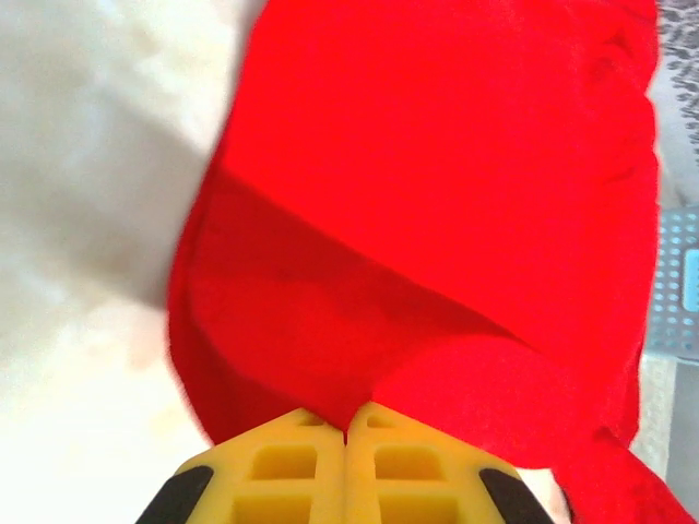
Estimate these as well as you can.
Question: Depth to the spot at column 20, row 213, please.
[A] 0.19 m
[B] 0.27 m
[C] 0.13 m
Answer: [C] 0.13 m

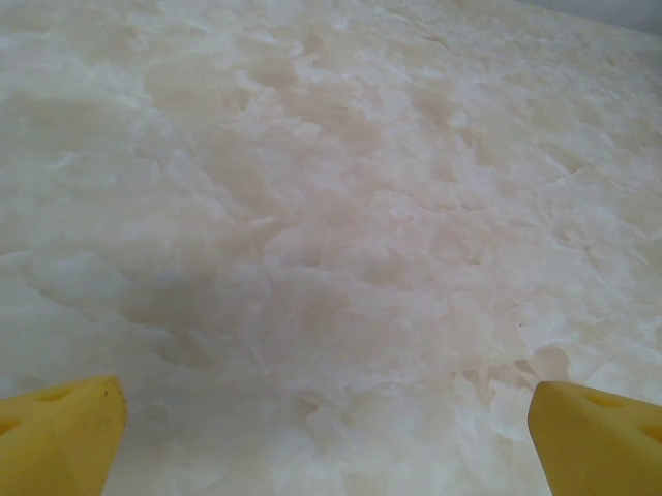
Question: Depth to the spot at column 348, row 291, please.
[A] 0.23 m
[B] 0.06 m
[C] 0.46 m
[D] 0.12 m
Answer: [A] 0.23 m

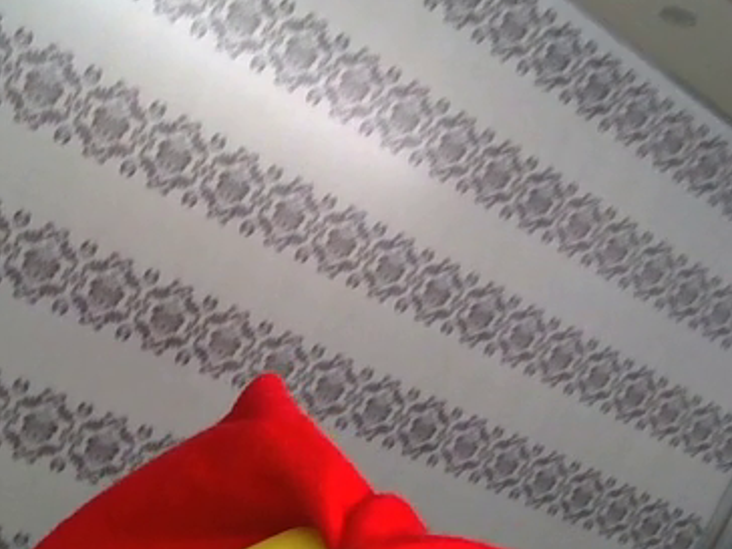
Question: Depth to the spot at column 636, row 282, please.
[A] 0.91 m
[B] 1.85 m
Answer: [A] 0.91 m

